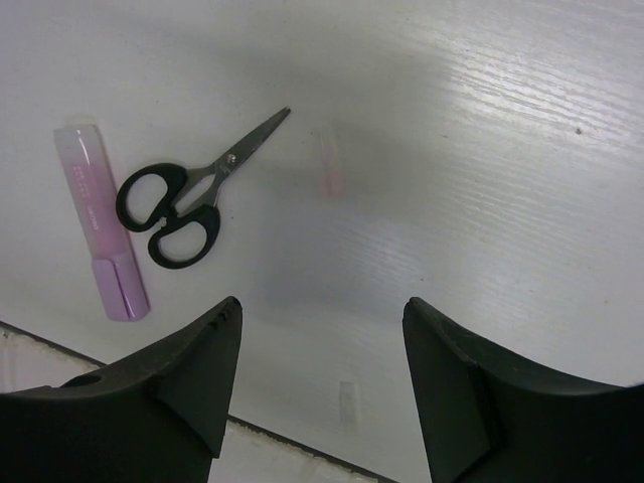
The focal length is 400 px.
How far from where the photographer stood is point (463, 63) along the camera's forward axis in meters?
0.168

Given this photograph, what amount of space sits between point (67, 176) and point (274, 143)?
116mm

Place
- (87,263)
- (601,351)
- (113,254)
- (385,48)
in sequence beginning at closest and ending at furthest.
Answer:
1. (385,48)
2. (601,351)
3. (113,254)
4. (87,263)

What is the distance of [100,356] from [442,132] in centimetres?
26.5

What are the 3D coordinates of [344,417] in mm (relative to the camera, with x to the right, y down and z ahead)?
(11, 110, 250)

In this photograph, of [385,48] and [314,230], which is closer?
[385,48]

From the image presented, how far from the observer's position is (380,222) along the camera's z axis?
0.200 metres

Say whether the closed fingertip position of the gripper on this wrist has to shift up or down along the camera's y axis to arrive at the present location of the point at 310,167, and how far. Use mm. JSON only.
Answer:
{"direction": "up", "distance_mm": 61}

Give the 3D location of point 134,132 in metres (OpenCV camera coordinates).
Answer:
(-0.103, -0.060, 0.209)

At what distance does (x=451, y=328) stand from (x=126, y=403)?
80 mm

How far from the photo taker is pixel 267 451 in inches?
10.63

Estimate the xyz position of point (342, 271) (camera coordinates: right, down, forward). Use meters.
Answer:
(0.008, 0.015, 0.214)

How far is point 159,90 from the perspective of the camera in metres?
0.198

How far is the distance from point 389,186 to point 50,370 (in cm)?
27.7

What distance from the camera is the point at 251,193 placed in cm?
20.9

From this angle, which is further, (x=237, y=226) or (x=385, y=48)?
(x=237, y=226)

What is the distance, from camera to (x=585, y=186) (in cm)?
17.6

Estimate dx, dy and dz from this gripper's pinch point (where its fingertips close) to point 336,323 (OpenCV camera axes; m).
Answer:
(0.007, 0.022, 0.078)

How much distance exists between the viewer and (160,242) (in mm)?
229

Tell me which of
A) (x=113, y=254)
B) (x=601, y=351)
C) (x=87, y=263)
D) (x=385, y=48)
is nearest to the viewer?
(x=385, y=48)

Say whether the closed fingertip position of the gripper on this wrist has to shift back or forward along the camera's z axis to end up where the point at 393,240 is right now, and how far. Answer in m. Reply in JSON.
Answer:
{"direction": "forward", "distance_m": 0.054}

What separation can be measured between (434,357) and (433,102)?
0.389 ft

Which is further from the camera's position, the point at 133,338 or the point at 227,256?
the point at 133,338

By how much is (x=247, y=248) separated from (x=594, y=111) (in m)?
0.177

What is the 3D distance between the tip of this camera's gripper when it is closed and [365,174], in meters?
0.076

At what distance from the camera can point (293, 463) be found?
0.269 meters

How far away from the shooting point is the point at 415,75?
17.4 centimetres
